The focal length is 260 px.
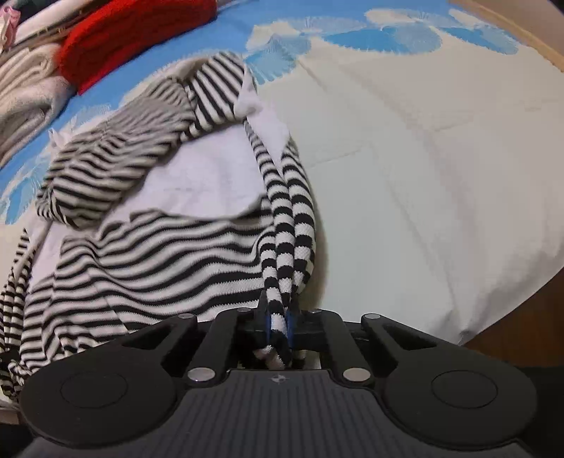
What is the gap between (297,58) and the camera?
352 mm

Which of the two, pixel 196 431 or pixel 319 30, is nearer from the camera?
pixel 196 431

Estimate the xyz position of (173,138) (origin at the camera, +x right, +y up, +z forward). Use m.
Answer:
(-0.126, 0.115, 0.280)

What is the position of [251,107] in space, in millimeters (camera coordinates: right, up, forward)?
(-32, 145, 271)

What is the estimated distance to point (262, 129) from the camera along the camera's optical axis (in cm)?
24.7

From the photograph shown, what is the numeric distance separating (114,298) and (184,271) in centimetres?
7.4

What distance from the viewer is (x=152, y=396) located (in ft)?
0.148

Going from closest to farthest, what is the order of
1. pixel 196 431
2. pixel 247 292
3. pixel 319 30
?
pixel 196 431 → pixel 247 292 → pixel 319 30

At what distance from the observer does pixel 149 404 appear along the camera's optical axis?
43mm

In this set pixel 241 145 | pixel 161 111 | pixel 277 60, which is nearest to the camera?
pixel 241 145

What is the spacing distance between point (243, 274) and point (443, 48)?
51.6cm

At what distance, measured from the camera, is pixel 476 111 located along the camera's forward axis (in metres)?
0.234

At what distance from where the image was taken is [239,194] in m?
0.224

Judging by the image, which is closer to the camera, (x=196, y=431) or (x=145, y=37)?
(x=196, y=431)

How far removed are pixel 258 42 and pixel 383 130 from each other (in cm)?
36.9

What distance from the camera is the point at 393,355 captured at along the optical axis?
0.062 m

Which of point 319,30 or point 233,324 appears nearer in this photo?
point 233,324

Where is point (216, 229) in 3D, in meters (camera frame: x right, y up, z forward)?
(-0.051, 0.006, 0.206)

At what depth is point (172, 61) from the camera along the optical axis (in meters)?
0.498

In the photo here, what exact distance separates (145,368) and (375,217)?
18.7 centimetres

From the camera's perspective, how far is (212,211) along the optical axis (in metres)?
0.217

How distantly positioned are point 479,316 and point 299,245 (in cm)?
14.4

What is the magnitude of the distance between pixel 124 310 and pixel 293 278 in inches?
5.92
